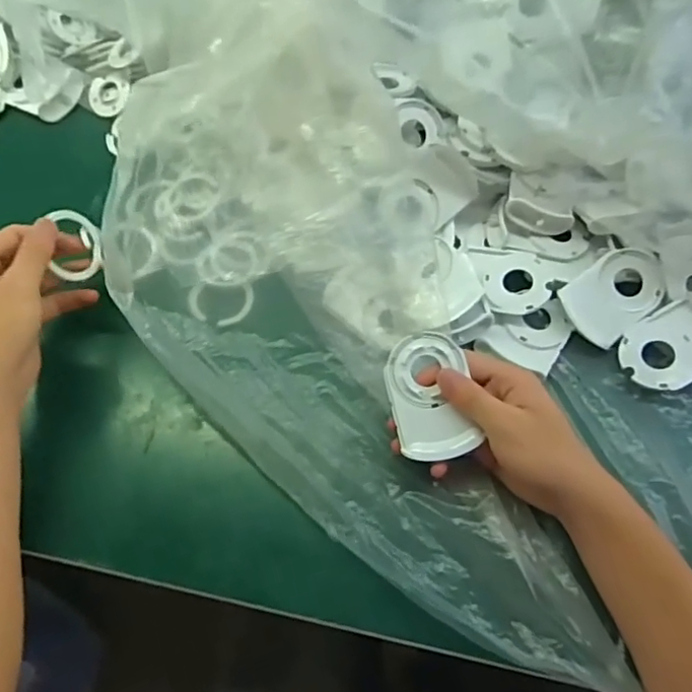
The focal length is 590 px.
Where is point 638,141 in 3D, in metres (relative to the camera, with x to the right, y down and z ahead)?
(0.233, -0.163, 0.468)

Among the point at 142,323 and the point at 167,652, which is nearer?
the point at 142,323

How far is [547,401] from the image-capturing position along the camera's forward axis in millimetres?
384

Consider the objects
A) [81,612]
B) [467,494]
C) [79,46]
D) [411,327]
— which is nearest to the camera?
[467,494]

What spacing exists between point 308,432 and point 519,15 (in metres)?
0.407

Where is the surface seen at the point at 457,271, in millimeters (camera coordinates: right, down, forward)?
(87, -59, 463)

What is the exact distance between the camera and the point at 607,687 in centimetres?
35.4

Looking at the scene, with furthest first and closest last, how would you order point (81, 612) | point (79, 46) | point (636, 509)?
point (81, 612)
point (79, 46)
point (636, 509)

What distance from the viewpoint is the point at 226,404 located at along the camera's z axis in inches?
16.44

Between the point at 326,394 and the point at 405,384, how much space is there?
0.069 meters

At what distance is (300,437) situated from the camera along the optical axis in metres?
0.419

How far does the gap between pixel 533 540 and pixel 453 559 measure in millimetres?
56

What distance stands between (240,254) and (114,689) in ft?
2.734

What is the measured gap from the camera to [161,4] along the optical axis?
51.9cm

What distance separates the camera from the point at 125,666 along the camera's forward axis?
3.203 feet

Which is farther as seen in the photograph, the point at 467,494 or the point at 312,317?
the point at 312,317

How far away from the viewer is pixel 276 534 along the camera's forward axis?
407 millimetres

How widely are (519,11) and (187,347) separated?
40.8 cm

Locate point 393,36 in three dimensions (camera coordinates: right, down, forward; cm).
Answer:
(4.0, -26.0, 49.4)

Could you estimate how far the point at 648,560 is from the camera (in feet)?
1.125

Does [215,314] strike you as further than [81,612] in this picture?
No

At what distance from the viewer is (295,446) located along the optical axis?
0.415 m

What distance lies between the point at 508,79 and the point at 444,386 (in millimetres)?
288
